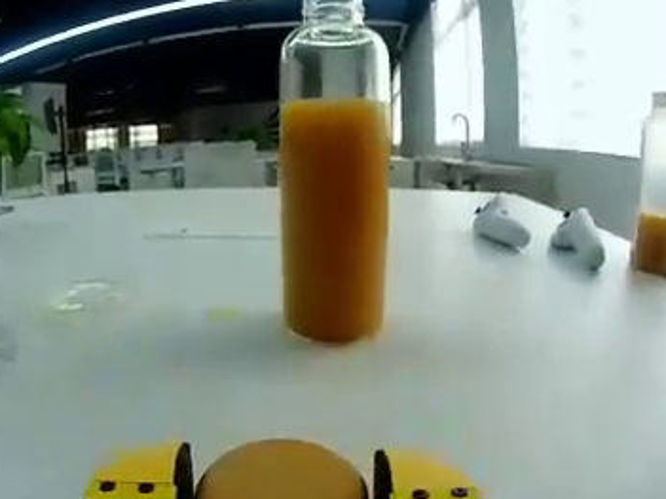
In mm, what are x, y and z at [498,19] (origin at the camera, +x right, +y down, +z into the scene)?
(1061, -1420, 2065)

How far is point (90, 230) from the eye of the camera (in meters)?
0.557

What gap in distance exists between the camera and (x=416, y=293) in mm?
331

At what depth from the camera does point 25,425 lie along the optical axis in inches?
5.48

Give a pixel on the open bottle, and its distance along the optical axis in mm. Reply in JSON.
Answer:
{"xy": [334, 171], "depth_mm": 219}

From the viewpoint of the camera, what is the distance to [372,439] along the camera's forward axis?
163 mm

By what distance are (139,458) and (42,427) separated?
0.112 m

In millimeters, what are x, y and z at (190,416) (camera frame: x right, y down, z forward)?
(-67, 80, 172)

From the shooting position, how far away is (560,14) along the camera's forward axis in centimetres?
134.9

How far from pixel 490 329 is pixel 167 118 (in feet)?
17.041

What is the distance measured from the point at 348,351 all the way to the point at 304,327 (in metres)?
0.031

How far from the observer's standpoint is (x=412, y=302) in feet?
1.020

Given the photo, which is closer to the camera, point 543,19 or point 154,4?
point 543,19

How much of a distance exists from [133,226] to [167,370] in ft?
1.415

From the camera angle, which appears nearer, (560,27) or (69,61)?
(560,27)

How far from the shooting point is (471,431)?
165 millimetres

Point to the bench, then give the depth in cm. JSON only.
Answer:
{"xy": [619, 414], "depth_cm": 16.1}

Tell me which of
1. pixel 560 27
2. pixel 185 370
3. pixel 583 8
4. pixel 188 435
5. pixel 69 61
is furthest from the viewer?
pixel 69 61

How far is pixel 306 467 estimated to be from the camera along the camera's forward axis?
3.79 inches
